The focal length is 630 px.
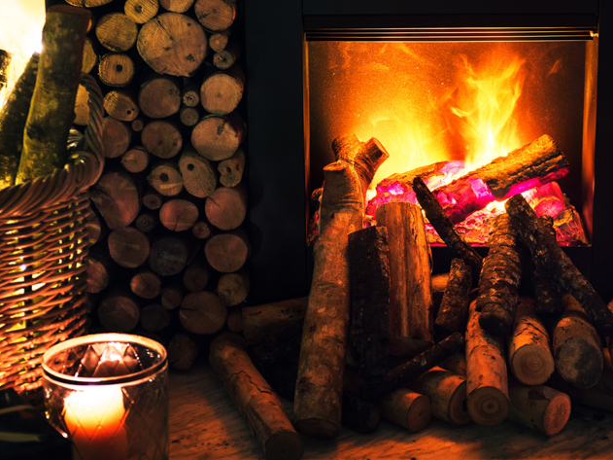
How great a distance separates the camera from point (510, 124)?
2.65 metres

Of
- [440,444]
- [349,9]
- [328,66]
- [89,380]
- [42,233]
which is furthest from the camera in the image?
[328,66]

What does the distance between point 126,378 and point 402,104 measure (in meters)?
1.83

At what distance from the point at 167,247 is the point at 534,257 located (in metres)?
1.28

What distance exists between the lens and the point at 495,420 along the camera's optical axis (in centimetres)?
172

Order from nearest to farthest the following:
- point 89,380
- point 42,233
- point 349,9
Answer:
point 89,380 → point 42,233 → point 349,9

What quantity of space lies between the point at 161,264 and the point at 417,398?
1.03m

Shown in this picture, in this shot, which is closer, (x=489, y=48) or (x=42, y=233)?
(x=42, y=233)

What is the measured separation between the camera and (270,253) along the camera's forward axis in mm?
2364

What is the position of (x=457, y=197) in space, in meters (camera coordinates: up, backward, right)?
(0.12, -2.40, 0.57)

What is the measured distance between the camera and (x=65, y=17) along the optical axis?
1475 mm

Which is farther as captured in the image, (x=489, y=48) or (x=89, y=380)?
(x=489, y=48)

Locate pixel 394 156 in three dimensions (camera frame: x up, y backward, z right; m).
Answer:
(0.32, -2.75, 0.39)

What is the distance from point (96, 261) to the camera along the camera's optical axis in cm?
226

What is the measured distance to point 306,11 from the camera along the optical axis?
7.33ft

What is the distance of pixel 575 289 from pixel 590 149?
0.60 meters

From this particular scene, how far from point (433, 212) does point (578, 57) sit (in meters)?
0.95

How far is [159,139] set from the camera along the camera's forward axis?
2243mm

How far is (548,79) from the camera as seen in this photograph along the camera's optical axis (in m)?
2.58

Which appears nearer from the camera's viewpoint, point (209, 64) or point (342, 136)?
point (209, 64)

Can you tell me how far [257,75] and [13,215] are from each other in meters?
1.14

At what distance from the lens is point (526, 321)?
1991mm

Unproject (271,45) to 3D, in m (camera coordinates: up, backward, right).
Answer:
(0.67, -2.26, -0.13)
